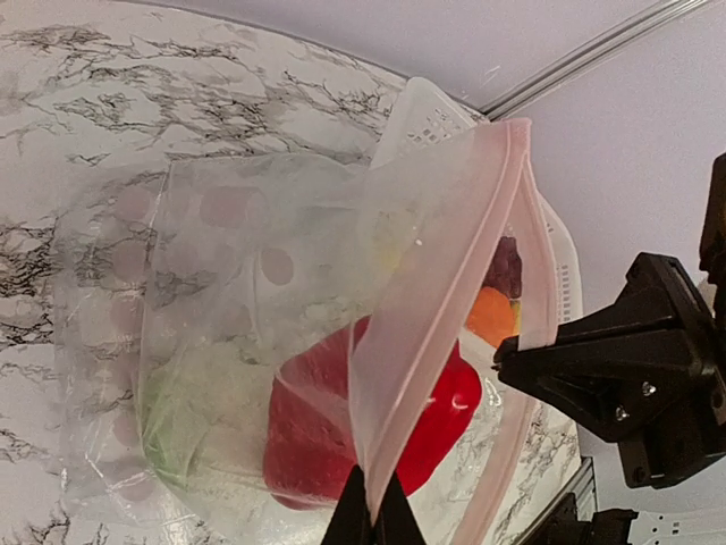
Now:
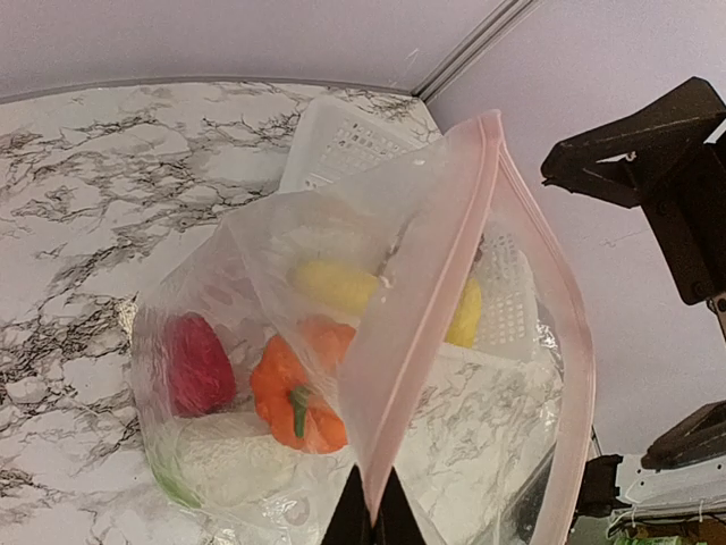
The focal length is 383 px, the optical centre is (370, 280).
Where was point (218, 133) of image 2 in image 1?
[297, 90]
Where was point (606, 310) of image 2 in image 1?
hidden
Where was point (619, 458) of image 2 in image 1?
[634, 513]
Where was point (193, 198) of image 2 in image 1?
[261, 145]
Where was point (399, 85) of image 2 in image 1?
[470, 99]
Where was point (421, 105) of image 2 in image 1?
[488, 123]
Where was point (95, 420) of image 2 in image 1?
[94, 367]
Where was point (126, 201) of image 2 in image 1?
[188, 128]
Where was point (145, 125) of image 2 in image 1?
[224, 59]
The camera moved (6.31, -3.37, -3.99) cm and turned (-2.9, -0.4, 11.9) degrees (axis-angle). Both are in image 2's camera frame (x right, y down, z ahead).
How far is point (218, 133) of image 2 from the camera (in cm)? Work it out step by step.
Match in image 1: (297, 90)
Lens distortion: too large to triangulate
Depth by eye ≈ 42.6 cm
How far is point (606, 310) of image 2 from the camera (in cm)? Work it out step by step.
Match in image 1: hidden, so can't triangulate
Depth by eye ≈ 59.1 cm
